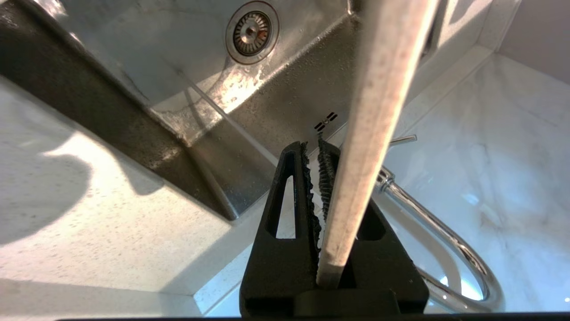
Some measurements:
(1) I need the actual distance from the spot at (46, 102) to the spot at (489, 237), not the on-screen one. No need to be exact.
Solution: 61 centimetres
(2) The spot at (163, 71) closer than the spot at (102, 146)? True or false?
Solution: false
(3) Which is at less depth: the spot at (280, 104) or the spot at (46, 102)?
Solution: the spot at (46, 102)
(4) camera to the spot at (170, 96) distance pls
No need to be exact.
Solution: 50 centimetres
(5) how far is the spot at (163, 71) from the spot at (102, 146) in real life
No need to be exact.
Solution: 25 centimetres
